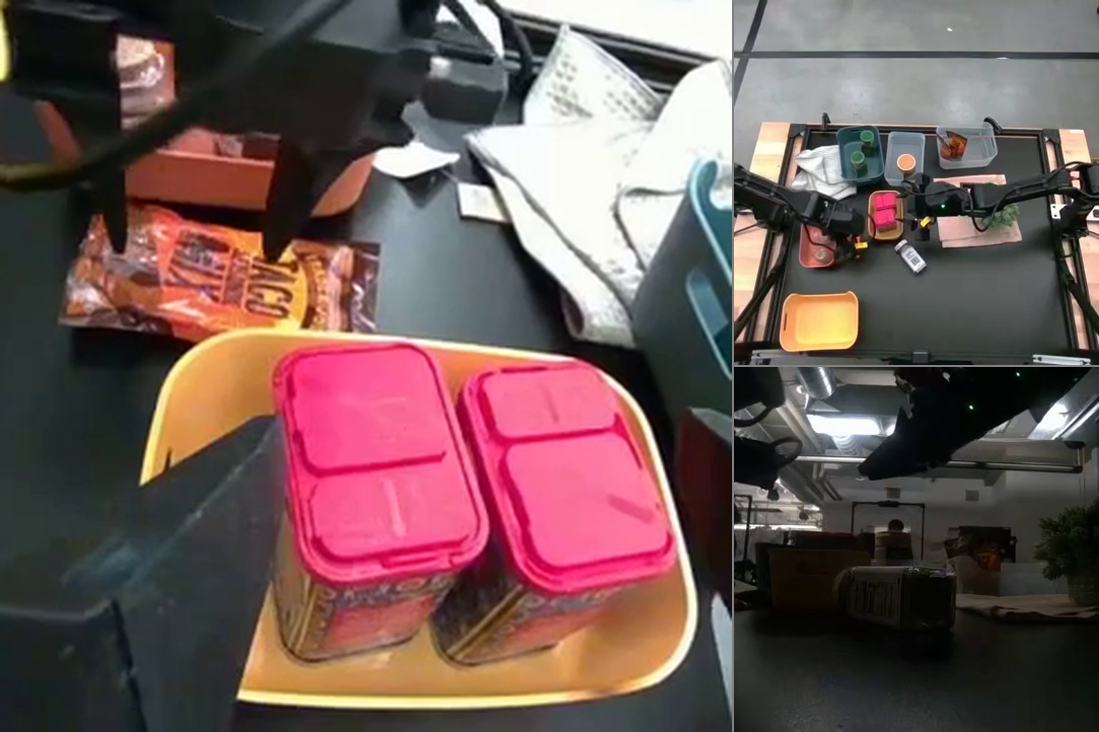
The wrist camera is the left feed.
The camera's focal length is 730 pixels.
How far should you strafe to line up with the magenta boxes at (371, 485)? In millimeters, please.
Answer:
left: 20
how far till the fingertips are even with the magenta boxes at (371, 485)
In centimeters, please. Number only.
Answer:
5.9
